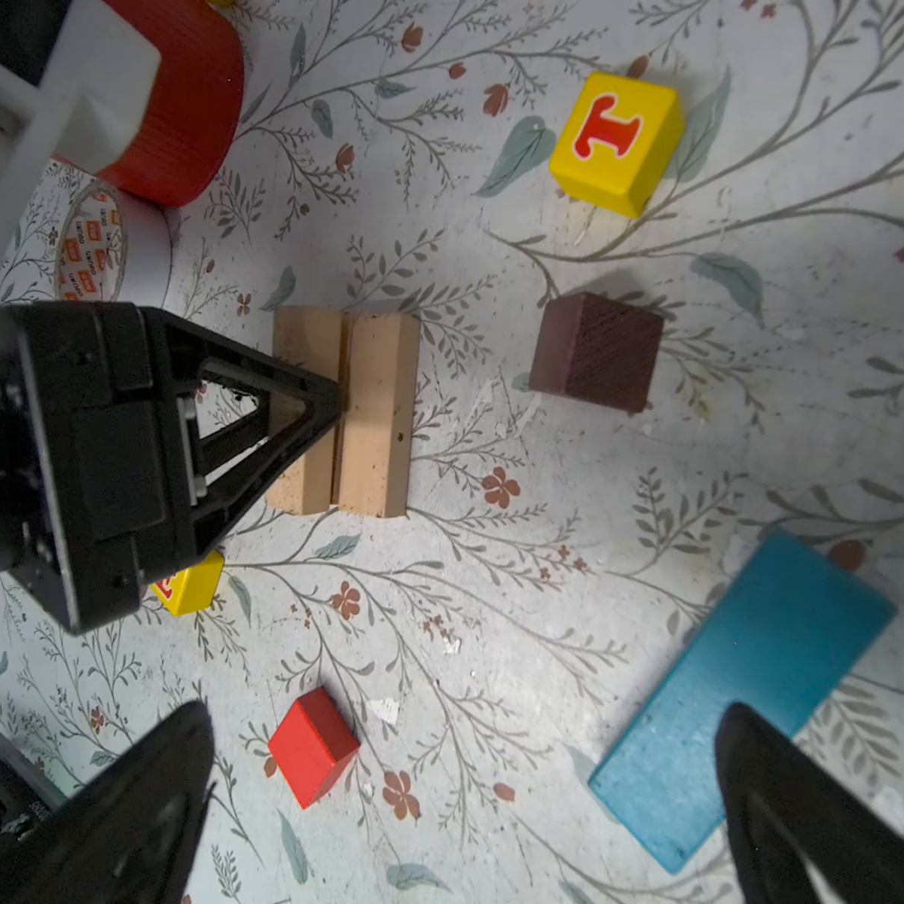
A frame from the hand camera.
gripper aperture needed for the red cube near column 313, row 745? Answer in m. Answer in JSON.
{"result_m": 0.034}
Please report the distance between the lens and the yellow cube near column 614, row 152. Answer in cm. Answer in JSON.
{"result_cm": 14.9}
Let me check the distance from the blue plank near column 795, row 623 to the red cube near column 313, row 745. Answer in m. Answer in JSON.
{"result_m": 0.181}
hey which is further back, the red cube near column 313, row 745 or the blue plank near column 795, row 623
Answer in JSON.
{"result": "red cube"}
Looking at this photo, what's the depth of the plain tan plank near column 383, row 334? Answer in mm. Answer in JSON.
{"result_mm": 198}
